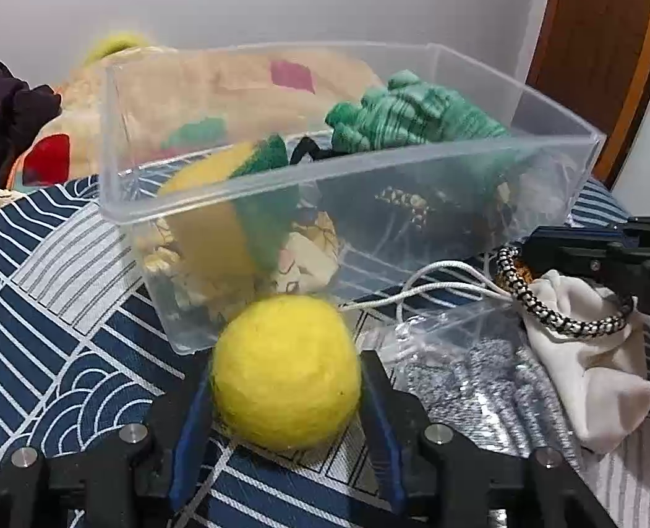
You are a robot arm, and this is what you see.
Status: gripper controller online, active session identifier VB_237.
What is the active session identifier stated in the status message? The identifier is VB_237.
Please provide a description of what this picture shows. A yellow fuzzy ball sits between two black gripper fingers in front of a clear bin holding assorted items, with a drawstring pouch and a clear bag beside it on a blue and white patterned fabric.
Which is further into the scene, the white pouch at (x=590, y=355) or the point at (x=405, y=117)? point at (x=405, y=117)
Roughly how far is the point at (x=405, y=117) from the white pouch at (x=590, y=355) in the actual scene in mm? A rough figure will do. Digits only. 144
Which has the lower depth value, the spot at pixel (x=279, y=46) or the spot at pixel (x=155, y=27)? spot at pixel (x=279, y=46)
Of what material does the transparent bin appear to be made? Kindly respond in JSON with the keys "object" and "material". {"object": "transparent bin", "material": "plastic"}
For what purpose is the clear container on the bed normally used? It is normally used for storing and organising assorted items.
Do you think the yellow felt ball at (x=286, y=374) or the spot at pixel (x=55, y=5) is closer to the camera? yellow felt ball at (x=286, y=374)
